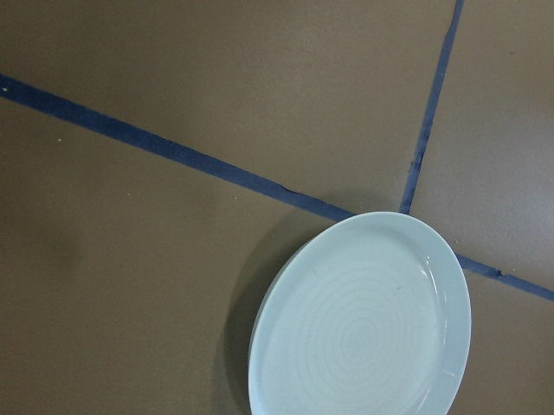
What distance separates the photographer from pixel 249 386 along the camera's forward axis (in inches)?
9.11

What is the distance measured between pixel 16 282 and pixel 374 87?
24.3 cm

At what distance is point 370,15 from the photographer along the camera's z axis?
0.904 feet

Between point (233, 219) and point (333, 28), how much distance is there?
0.462 feet

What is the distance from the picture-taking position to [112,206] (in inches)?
8.17

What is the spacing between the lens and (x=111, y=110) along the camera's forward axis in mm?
205

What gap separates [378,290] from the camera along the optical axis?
288 mm

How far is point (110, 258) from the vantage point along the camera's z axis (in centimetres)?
20.8

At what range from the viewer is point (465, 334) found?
316 mm

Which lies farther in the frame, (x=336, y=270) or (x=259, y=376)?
(x=336, y=270)

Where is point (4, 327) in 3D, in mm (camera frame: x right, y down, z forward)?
(-129, 55, 189)

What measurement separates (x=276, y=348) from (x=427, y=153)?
0.182 meters

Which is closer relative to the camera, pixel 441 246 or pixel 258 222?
pixel 258 222

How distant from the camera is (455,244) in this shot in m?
0.327

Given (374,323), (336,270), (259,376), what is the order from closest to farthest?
(259,376) < (336,270) < (374,323)

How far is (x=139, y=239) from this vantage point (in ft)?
0.704

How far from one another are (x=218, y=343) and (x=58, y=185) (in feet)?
0.405

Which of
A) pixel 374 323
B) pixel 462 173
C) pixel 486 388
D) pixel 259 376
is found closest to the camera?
pixel 259 376

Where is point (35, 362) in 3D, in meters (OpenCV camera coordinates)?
(-0.118, 0.075, 0.196)

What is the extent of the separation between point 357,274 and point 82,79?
7.99 inches

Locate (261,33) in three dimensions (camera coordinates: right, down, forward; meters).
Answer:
(-0.009, -0.106, 0.240)

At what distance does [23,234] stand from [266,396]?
16.4cm
